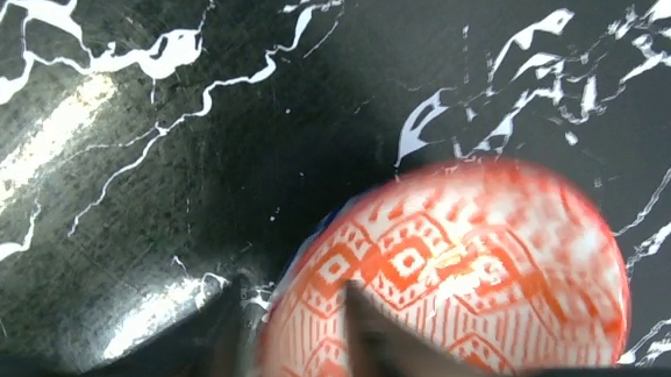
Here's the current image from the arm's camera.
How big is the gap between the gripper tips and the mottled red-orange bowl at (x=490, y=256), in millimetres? around 60 mm
